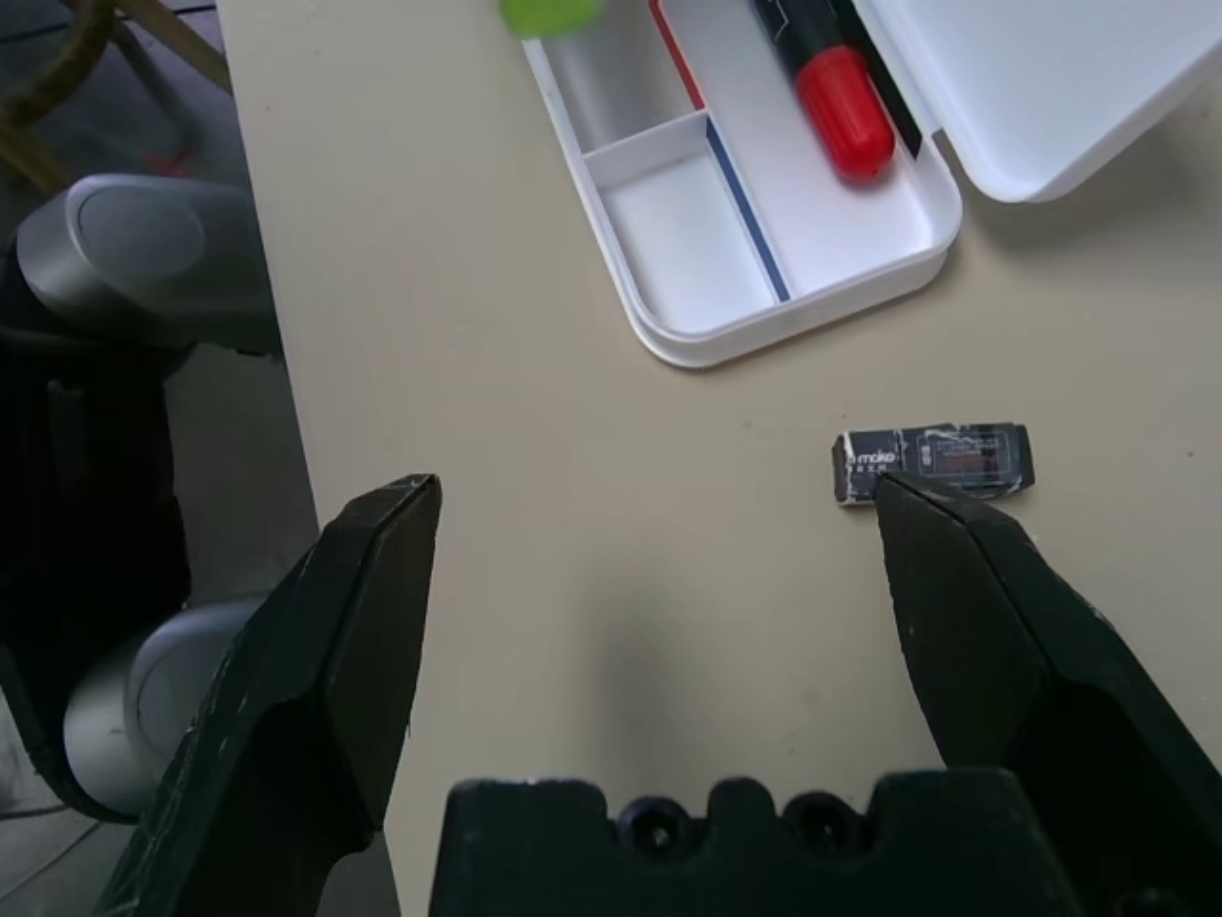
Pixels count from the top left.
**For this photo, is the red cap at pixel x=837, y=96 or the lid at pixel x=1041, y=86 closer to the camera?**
The lid is in front.

